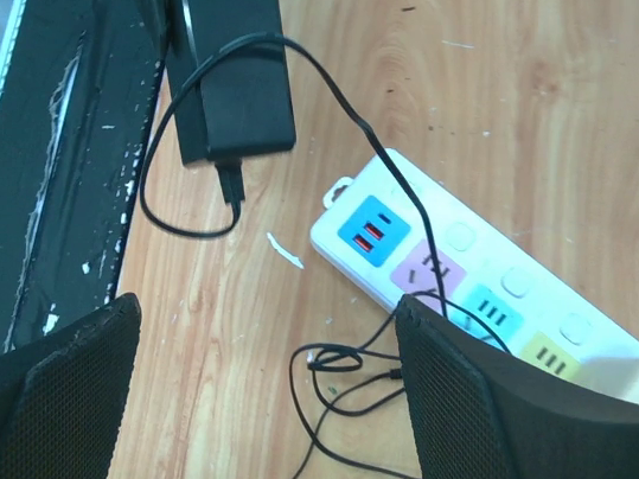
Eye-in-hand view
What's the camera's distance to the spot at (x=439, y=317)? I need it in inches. 5.0 in
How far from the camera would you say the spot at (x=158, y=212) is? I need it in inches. 13.9 in
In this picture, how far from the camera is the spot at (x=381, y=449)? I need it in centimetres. 31.9 cm
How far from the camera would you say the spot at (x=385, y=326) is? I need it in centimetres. 33.5 cm
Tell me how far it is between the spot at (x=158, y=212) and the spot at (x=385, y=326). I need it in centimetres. 17.4 cm
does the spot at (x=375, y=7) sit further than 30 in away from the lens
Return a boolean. false
